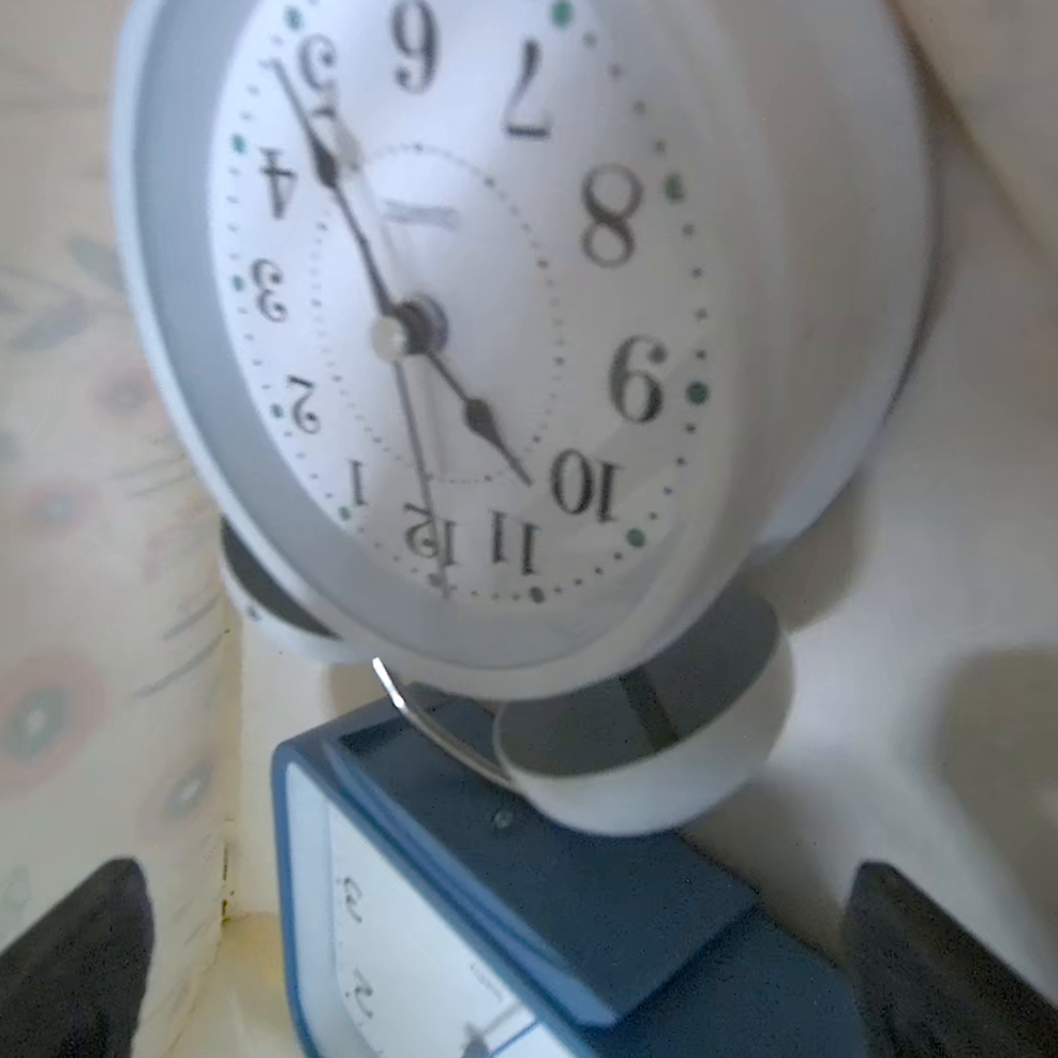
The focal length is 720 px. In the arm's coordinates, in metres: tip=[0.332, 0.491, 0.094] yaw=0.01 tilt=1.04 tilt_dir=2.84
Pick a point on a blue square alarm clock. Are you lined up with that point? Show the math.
Blue square alarm clock: pixel (548, 991)
Going straight down, the gripper lands at: (819, 766)
Error right in the picture ≈ -0.011 m
Error up in the picture ≈ -0.029 m
Picture right, in the arm's axes = (cos(yaw), sin(yaw)) = (cos(0.01), sin(0.01)) = (1.000, 0.010)
Picture up, in the arm's axes = (-sin(yaw), cos(yaw)) = (-0.010, 1.000)
Move = error right * picture right + error up * picture up = -0.011 * (1.000, 0.010) + (-0.029) * (-0.010, 1.000) = (-0.011, -0.029) m
Target = tip + move = (0.332, 0.491) + (-0.011, -0.029) = (0.321, 0.462) m
Length of the move = sqrt((-0.011)^2 + (-0.029)^2) = 0.031 m
Lined up (within 0.02 m)? 0.031 >= 0.02, so no
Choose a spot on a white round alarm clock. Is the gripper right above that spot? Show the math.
White round alarm clock: pixel (520, 147)
Going straight down, the gripper lands at: (819, 766)
Error right in the picture ≈ 0.003 m
Error up in the picture ≈ 0.087 m
Picture right, in the arm's axes = (cos(yaw), sin(yaw)) = (cos(0.01), sin(0.01)) = (1.000, 0.010)
Picture up, in the arm's axes = (-sin(yaw), cos(yaw)) = (-0.010, 1.000)
Move = error right * picture right + error up * picture up = 0.003 * (1.000, 0.010) + 0.087 * (-0.010, 1.000) = (0.002, 0.087) m
Target = tip + move = (0.332, 0.491) + (0.002, 0.087) = (0.334, 0.578) m
Length of the move = sqrt(0.002^2 + 0.087^2) = 0.087 m
Lined up (within 0.02 m)? 0.087 >= 0.02, so no
